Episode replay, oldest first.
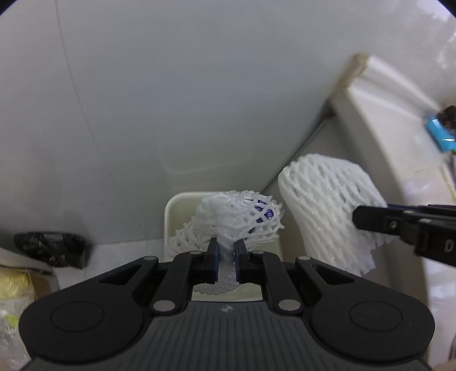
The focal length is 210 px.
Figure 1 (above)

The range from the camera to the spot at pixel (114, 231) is 0.585m.
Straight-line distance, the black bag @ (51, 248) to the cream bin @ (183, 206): 0.569m.
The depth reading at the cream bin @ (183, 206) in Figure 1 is 0.419m.
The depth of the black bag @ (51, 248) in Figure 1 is 0.527m.
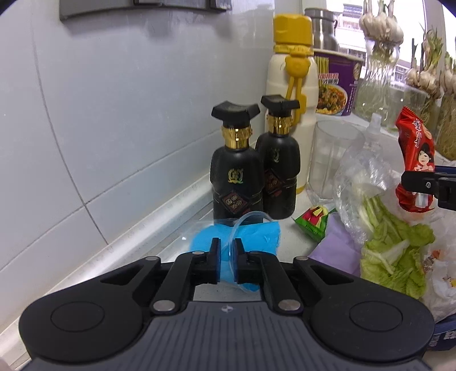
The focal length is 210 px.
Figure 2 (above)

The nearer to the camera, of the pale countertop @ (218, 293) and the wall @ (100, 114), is the wall.
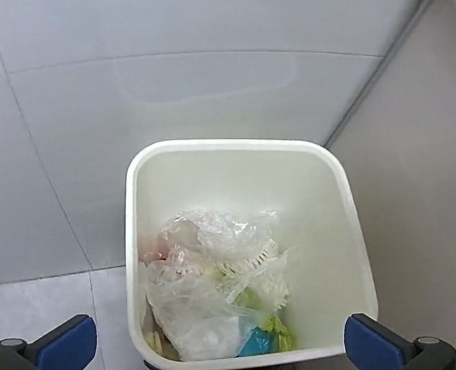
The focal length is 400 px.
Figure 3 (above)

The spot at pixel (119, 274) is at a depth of 0.776m.
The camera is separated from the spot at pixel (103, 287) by 0.766m.
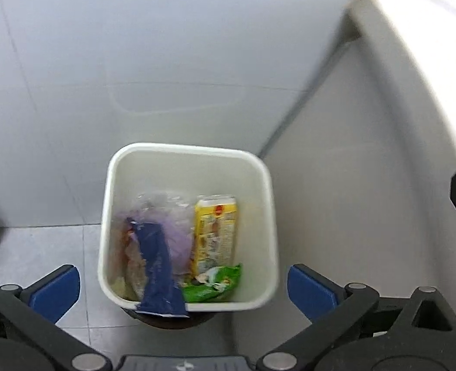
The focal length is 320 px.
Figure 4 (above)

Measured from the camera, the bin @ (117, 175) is 0.419m away.
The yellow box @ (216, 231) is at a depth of 0.519m.
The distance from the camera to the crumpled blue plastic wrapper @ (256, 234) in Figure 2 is 0.155m.
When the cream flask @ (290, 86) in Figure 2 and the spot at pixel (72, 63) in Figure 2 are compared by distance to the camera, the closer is the spot at pixel (72, 63) in Figure 2.
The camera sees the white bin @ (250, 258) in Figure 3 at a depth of 0.484m.
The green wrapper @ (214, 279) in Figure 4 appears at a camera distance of 0.489m.
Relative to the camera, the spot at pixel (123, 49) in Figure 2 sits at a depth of 0.120m.
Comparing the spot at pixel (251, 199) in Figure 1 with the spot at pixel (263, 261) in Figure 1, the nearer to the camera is the spot at pixel (263, 261) in Figure 1.
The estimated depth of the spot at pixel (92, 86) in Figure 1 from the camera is 0.158m.
